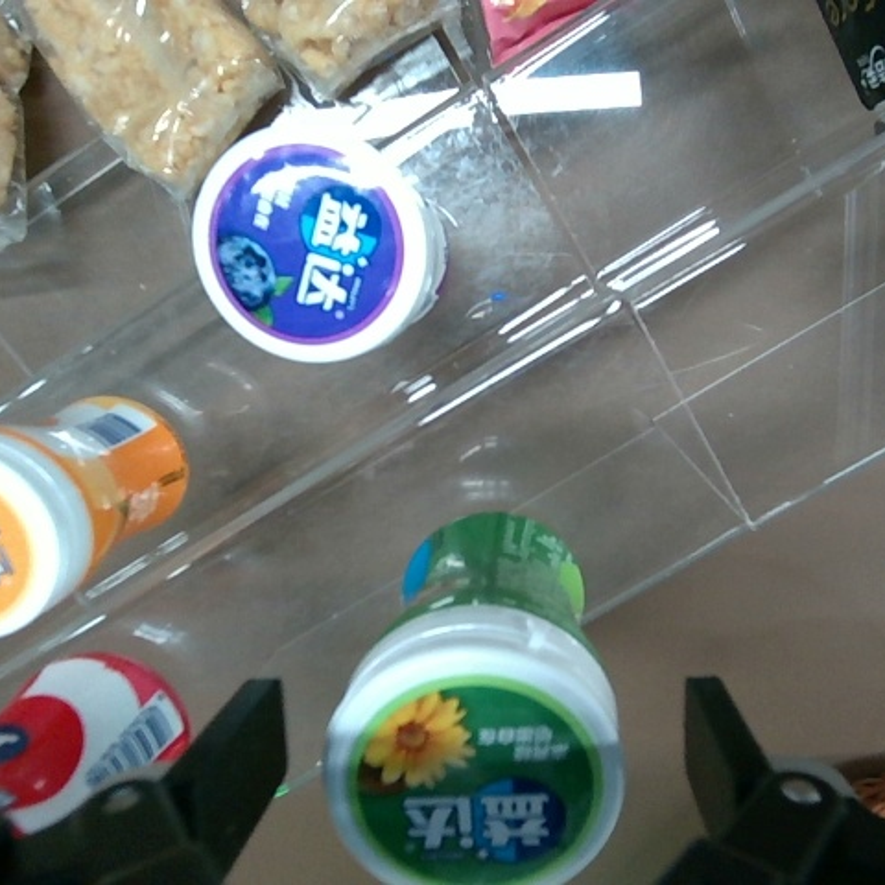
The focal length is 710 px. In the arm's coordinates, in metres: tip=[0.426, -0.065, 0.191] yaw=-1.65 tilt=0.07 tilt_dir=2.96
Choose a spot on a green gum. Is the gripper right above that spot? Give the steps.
Green gum: pixel (474, 747)
Going straight down, the gripper lands at: (490, 687)
Error right in the image ≈ -0.001 m
Error up in the image ≈ 0.007 m (measured in the arm's xy plane; from this camera angle, the point appears below the landing spot)
Image right, in the arm's axes = (cos(yaw), sin(yaw)) = (cos(-1.65), sin(-1.65)) = (-0.079, -0.997)
Image up, in the arm's axes = (-sin(yaw), cos(yaw)) = (0.997, -0.079)
Move = error right × image right + error up × image up = -0.001 × (-0.079, -0.997) + 0.007 × (0.997, -0.079) = (0.007, 0.000) m
Goal = tip + move = (0.426, -0.065) + (0.007, 0.000) = (0.433, -0.065) m
Length of the move = √(0.007² + 0.000²) = 0.007 m
Lined up (within 0.02 m)? 0.007 < 0.02, so yes
